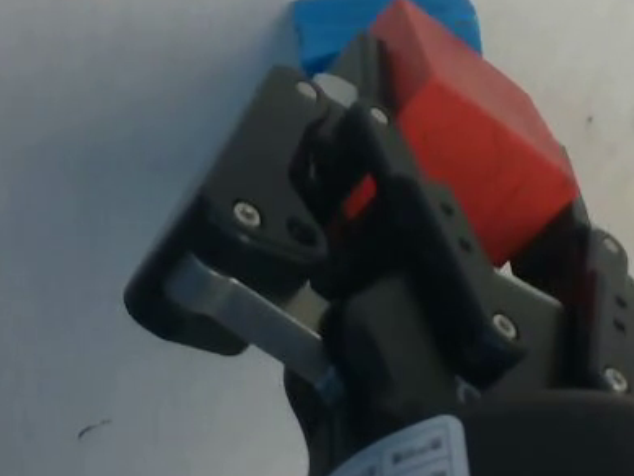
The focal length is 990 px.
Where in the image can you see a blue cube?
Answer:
x=357, y=13
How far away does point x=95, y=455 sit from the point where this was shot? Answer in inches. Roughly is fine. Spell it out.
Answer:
sixteen inches
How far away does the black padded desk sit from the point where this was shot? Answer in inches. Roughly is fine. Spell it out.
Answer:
no black padded desk in view
